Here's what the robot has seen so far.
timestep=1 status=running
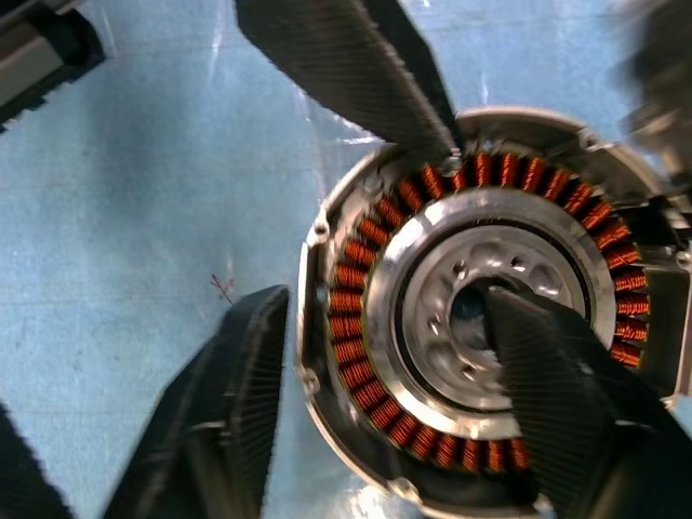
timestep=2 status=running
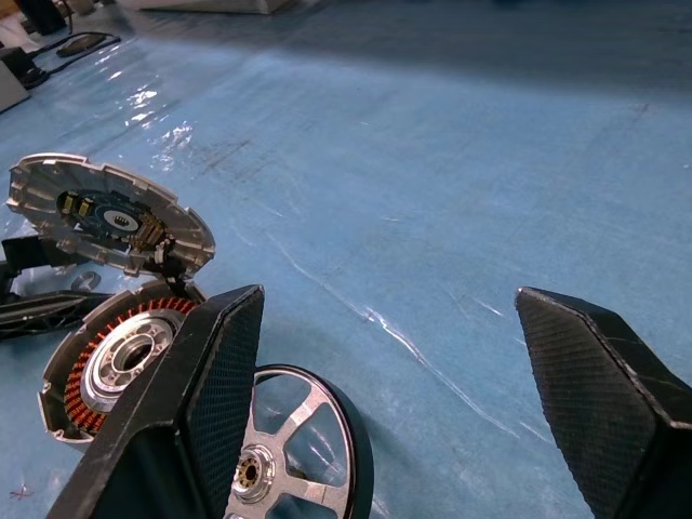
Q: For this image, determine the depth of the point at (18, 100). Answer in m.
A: 0.683 metres
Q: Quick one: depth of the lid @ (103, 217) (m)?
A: 0.201 metres
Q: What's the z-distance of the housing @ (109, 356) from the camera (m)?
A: 0.217 metres
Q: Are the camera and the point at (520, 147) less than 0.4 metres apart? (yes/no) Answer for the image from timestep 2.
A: yes
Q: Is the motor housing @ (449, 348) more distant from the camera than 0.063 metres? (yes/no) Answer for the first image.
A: yes
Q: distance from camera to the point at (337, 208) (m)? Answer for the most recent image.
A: 0.307 metres
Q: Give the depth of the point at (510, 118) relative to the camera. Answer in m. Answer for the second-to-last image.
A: 0.099 metres
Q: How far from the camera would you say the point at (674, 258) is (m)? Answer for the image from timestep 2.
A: 0.209 metres
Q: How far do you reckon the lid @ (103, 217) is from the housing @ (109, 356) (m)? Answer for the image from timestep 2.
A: 0.072 metres
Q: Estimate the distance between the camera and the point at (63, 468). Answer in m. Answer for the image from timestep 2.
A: 0.225 metres
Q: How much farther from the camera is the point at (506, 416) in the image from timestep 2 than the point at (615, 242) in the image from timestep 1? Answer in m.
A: 0.076 metres
